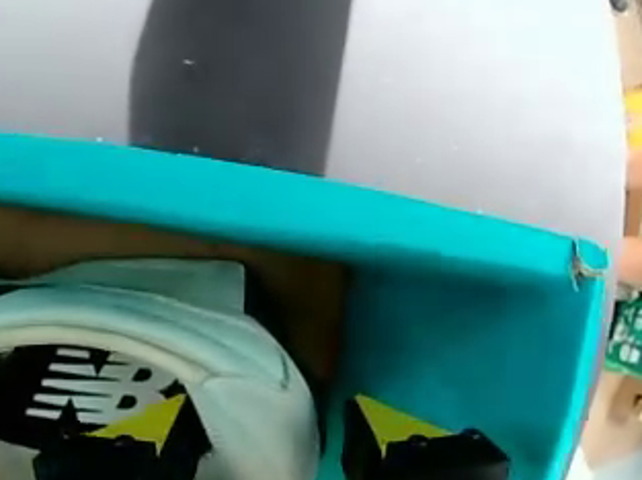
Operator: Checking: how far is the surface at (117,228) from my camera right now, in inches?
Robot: 6.7 inches
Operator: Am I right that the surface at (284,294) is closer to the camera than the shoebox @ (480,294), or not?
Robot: No
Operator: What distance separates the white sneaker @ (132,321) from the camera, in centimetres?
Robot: 9.6 centimetres
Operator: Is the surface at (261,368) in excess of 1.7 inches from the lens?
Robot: Yes
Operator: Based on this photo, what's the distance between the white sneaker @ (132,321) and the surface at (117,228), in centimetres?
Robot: 8.9 centimetres
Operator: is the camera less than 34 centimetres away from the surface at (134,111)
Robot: Yes
